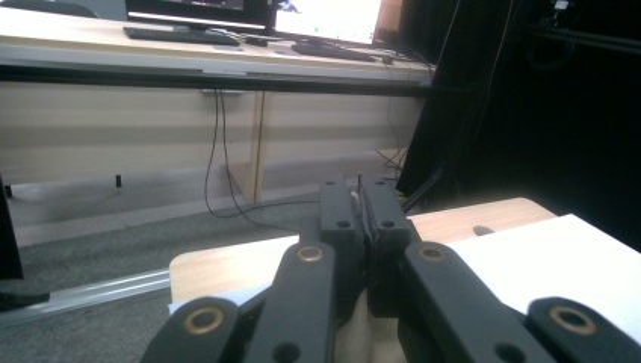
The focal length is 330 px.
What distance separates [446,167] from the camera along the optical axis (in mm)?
1630

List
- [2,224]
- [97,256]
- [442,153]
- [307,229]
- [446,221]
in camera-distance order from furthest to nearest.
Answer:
[442,153]
[97,256]
[2,224]
[446,221]
[307,229]

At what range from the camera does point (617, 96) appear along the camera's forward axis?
1.135 m

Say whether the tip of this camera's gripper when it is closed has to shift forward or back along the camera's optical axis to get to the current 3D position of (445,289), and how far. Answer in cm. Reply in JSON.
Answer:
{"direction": "back", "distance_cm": 5.3}

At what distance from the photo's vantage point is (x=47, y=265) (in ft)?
3.649

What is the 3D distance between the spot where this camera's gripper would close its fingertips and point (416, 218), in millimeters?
543

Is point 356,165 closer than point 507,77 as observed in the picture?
No

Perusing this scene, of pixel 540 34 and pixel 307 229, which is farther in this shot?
pixel 540 34

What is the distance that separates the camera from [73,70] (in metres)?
0.764

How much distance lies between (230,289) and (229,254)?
6.5cm

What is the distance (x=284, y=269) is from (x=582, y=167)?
59.99 inches

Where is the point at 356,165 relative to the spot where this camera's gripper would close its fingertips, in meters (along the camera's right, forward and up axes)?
(0.226, 2.098, 0.115)

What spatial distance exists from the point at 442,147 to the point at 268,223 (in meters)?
0.925

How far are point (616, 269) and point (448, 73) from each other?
1055mm

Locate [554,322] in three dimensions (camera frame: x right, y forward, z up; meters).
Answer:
(0.039, 0.055, -0.024)

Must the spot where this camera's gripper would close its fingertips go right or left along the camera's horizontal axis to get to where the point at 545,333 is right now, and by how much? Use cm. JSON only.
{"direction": "right", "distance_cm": 2.7}

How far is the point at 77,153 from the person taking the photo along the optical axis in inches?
44.87

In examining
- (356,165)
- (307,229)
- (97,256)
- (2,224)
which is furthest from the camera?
(356,165)

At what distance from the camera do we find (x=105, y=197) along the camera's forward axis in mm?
1467

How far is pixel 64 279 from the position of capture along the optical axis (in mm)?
1077

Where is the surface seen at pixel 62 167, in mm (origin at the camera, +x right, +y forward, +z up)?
(-903, 1138, 51)

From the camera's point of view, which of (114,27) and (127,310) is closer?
(127,310)

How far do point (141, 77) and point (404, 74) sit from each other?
4.222ft

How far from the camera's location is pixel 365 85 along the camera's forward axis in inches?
47.42

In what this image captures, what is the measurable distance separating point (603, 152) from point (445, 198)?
0.673m

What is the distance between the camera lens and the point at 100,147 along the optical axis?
3.833 ft

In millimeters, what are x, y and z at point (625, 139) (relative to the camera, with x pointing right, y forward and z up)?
(1036, 1110, 142)
